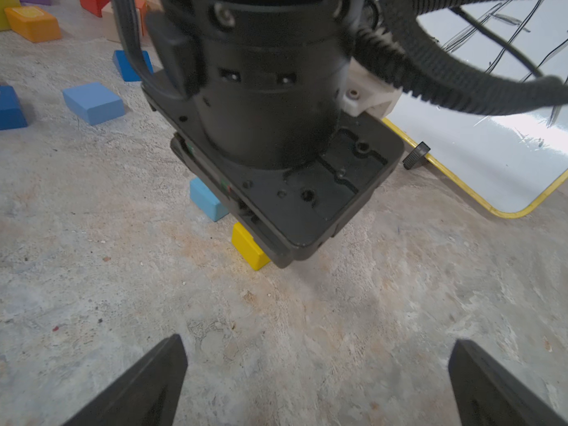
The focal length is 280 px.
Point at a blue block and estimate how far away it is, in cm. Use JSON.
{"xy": [92, 101], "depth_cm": 23.3}
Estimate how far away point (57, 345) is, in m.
0.14
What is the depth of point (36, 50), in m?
0.28
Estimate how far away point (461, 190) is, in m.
0.34
